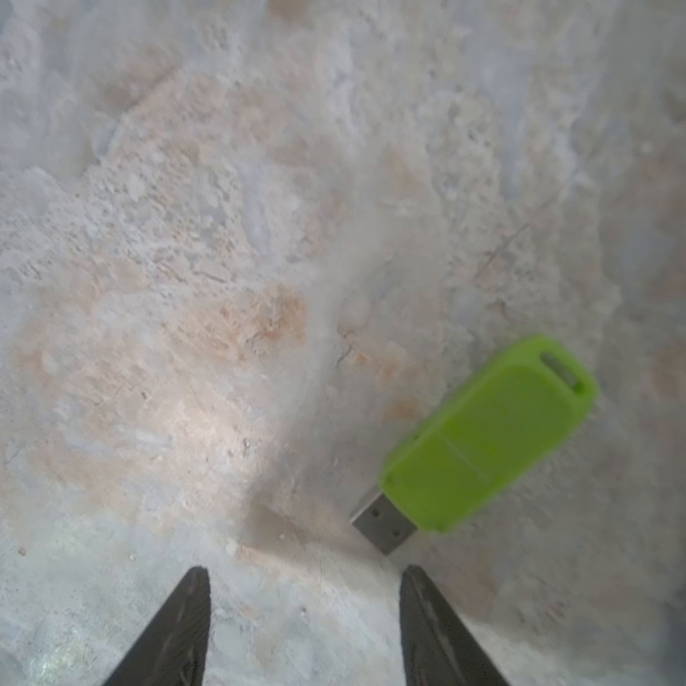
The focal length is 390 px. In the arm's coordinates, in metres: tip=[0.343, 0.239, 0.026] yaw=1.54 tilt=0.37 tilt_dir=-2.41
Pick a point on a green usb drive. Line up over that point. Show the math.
Green usb drive: at (523, 401)
Spot straight below the gripper: (316, 554)
Error right in the picture ≈ 0.044 m
Error up in the picture ≈ 0.046 m
Picture right, in the arm's axes = (cos(yaw), sin(yaw)) = (cos(1.54), sin(1.54)) = (0.031, 1.000)
Picture up, in the arm's axes = (-sin(yaw), cos(yaw)) = (-1.000, 0.031)
Move = error right × picture right + error up × picture up = 0.044 × (0.031, 1.000) + 0.046 × (-1.000, 0.031) = (-0.045, 0.045) m
Goal = tip + move = (0.343, 0.239) + (-0.045, 0.045) = (0.298, 0.284) m
Length of the move = √((-0.045)² + 0.045²) = 0.064 m
Lined up already (within 0.02 m)? 0.064 ≥ 0.02, so no
